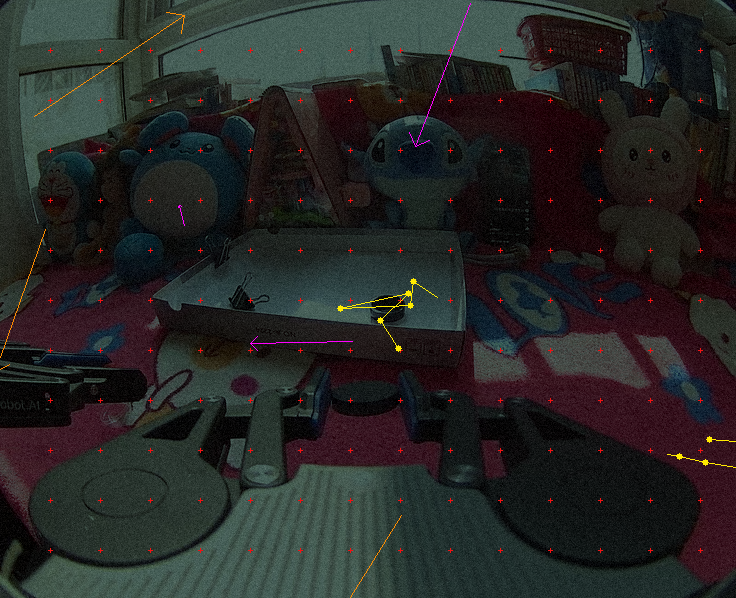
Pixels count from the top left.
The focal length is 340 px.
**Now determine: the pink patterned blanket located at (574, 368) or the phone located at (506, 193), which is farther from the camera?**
the phone

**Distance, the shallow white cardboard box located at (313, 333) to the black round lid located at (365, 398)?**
approx. 14.9 centimetres

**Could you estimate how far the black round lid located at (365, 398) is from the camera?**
approx. 12.3 centimetres

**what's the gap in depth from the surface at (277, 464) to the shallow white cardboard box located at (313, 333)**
approx. 20.6 centimetres

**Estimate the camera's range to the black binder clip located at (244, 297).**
approx. 33.4 centimetres

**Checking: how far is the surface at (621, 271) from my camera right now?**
approx. 37.0 centimetres

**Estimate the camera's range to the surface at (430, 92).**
approx. 51.4 centimetres

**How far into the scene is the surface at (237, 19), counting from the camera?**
approx. 61.1 centimetres

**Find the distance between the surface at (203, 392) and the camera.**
approx. 23.7 centimetres

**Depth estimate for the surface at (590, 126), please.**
approx. 41.1 centimetres

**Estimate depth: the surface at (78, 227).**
approx. 52.0 centimetres

